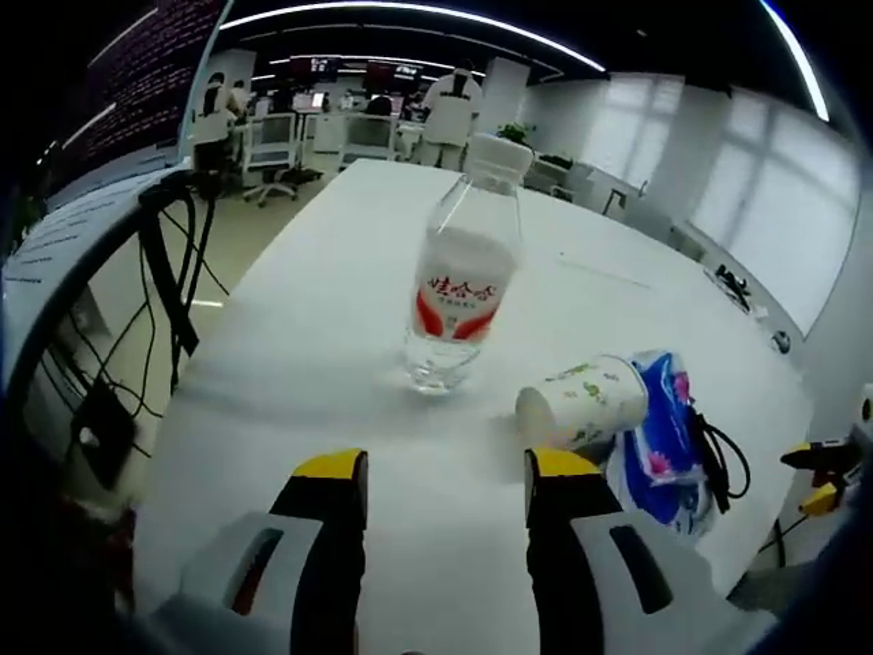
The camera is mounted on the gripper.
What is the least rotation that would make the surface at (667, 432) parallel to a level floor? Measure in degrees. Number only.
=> 53
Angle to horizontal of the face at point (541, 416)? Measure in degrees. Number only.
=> 84
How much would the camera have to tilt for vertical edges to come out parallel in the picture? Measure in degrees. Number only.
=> 41
